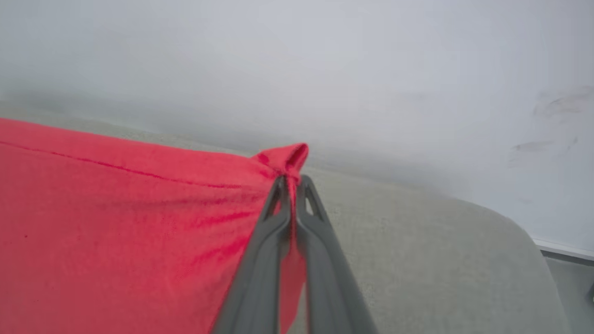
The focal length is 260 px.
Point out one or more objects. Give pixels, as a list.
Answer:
- garment [91, 227]

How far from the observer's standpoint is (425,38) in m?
0.32

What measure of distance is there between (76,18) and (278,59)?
1.079 ft

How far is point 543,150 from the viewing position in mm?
416

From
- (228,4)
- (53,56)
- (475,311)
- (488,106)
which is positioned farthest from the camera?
(53,56)

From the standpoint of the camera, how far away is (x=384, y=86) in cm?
38.1

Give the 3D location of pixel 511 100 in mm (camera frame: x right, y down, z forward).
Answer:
(310, -96, 362)

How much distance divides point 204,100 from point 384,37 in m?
0.32

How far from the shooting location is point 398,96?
0.39m

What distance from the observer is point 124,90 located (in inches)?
18.67

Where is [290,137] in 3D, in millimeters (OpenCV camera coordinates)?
(-14, -59, 495)

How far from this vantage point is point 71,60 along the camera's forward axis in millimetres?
438

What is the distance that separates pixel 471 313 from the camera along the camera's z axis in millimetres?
271

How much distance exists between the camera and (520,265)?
0.32m

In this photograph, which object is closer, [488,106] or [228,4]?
[228,4]

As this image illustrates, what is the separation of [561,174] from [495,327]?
0.36m

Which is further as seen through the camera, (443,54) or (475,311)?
(443,54)

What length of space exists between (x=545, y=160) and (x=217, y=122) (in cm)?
59.8
